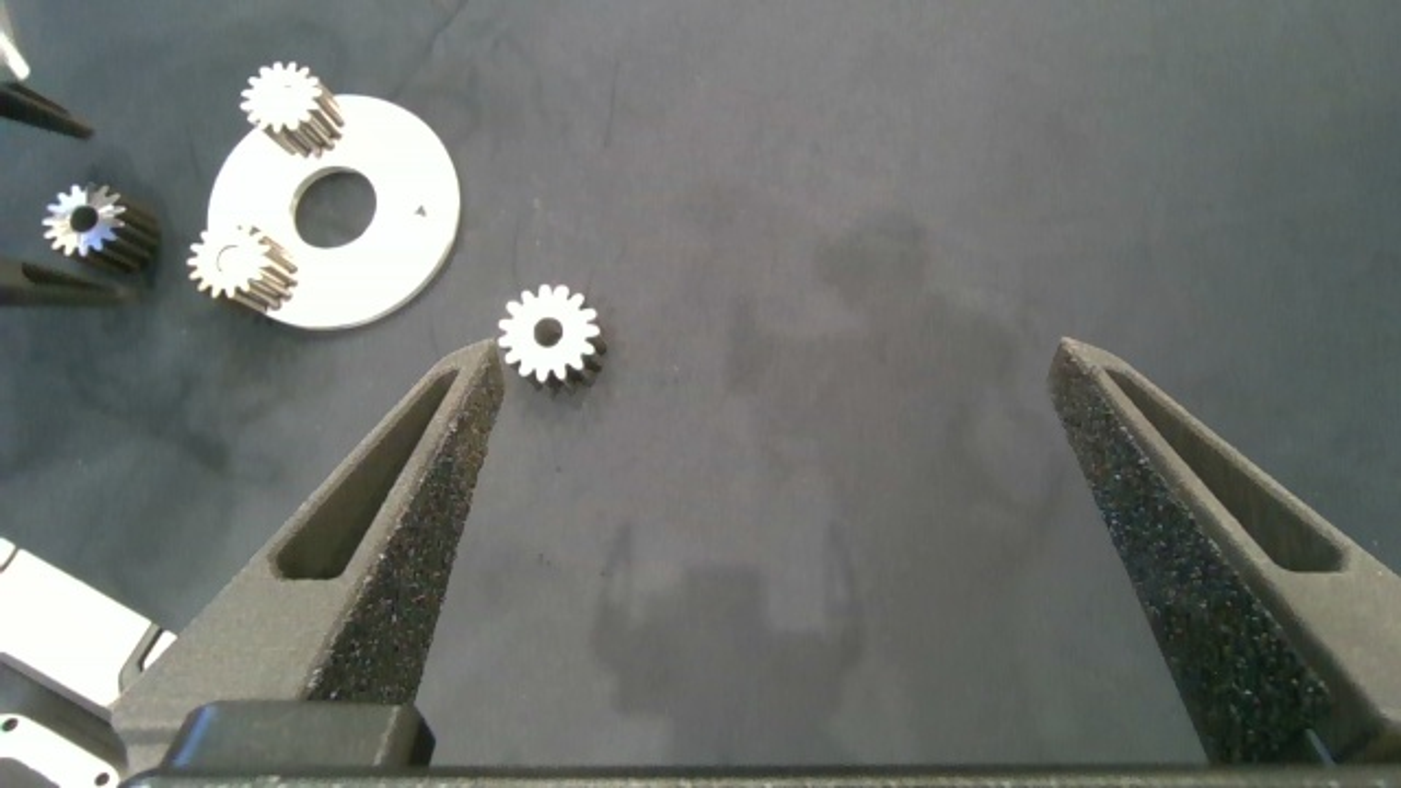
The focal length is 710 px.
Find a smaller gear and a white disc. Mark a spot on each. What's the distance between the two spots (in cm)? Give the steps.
Smaller gear: at (552, 338), depth ≈ 37.7 cm
White disc: at (362, 276), depth ≈ 38.2 cm
Gap across the image ≈ 10.9 cm
Depth gap = 38.2 - 37.7 = 0.5 cm
Straight-line distance = sqrt(gap across the image^2 + depth gap^2) = sqrt(10.9^2 + 0.5^2) = 10.9 cm
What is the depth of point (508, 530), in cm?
36.3
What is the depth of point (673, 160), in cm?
40.3
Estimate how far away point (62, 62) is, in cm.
42.1
